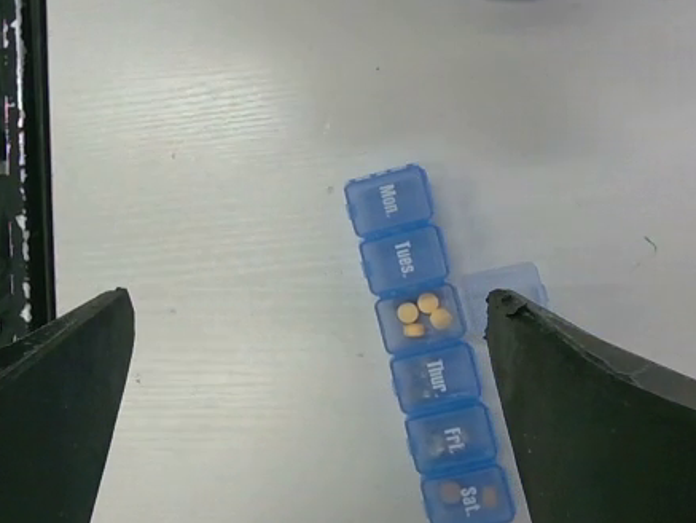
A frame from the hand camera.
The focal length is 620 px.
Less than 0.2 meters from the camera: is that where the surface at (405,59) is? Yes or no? No.
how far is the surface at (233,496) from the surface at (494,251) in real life 18.0 centimeters.
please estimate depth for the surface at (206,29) 31.9 centimeters.
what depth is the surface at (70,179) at 32.3 centimeters.
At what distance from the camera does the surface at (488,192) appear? 31.1 centimeters.
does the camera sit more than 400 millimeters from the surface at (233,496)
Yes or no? No.
